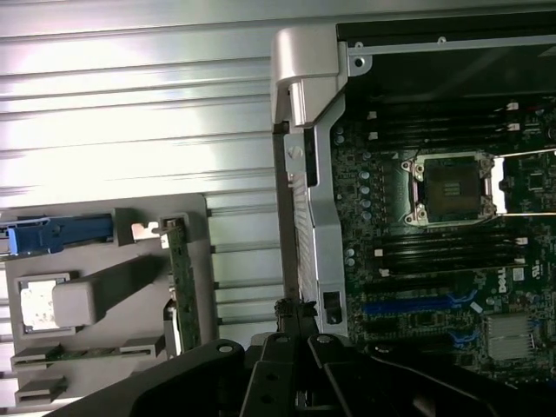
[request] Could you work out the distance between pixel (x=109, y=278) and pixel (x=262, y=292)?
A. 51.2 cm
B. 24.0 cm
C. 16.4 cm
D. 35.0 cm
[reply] C
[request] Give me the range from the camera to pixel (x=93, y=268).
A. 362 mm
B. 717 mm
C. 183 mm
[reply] A
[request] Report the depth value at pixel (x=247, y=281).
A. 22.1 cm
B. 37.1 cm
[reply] B
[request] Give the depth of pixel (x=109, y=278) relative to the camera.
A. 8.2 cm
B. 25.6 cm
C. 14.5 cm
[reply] B
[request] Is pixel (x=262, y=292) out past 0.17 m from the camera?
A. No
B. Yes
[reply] B
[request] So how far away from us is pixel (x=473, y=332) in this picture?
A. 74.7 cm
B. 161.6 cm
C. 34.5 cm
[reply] C
